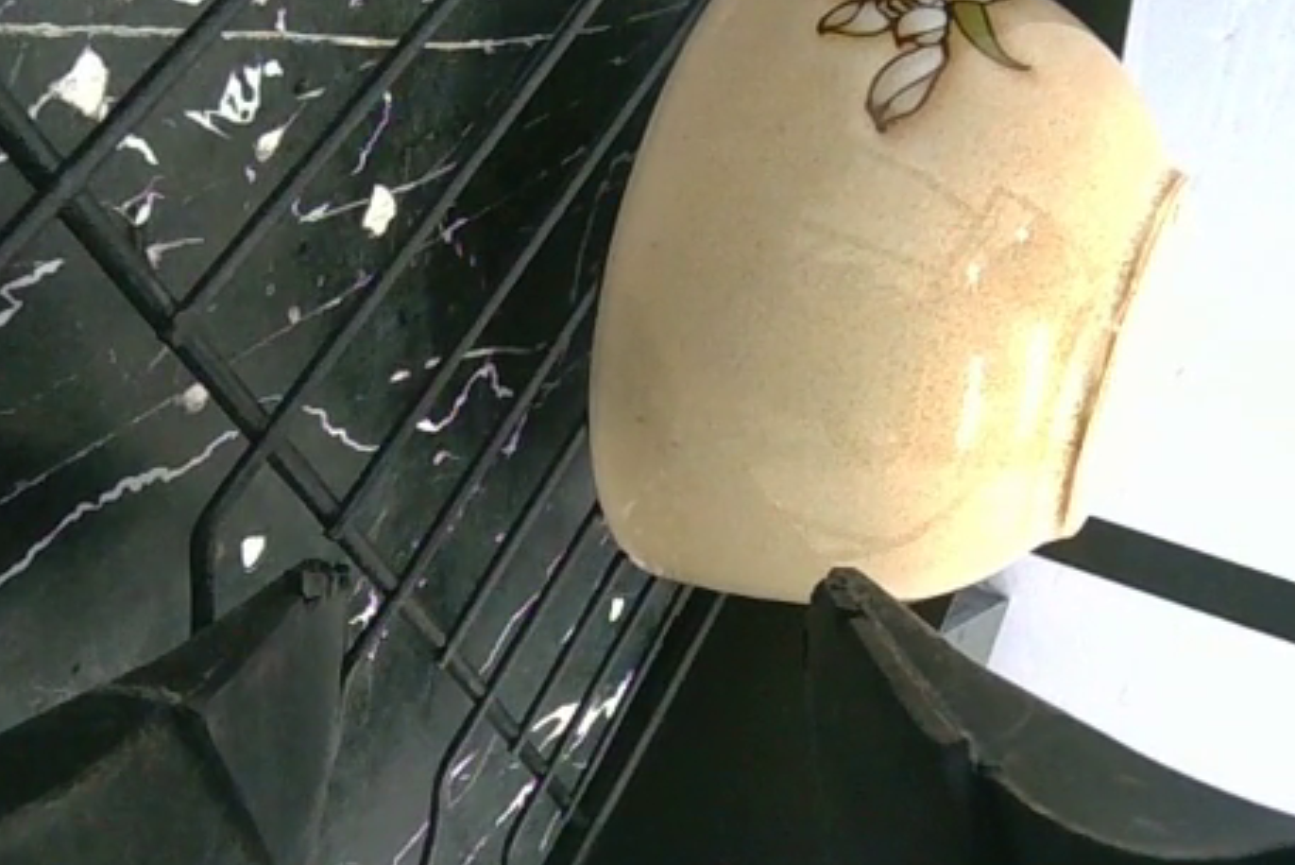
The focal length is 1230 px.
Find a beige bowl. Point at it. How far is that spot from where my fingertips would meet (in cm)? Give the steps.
Where the fingertips would meet: pixel (577, 589), depth ≈ 14.9 cm
Beige bowl: pixel (902, 191), depth ≈ 17.1 cm
Ahead = object depth − fingertip depth = 17.1 − 14.9 = 2.2 cm
Right of the fingertips ≈ 4.4 cm
Down from the fingertips ≈ -5.3 cm
Total distance = √(ahead² + right² + down²) = √(2.2² + 4.4² + (-5.3)²) = 7.2 cm
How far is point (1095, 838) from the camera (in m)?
0.06
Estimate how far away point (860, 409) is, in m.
0.17
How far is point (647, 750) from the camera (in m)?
0.26
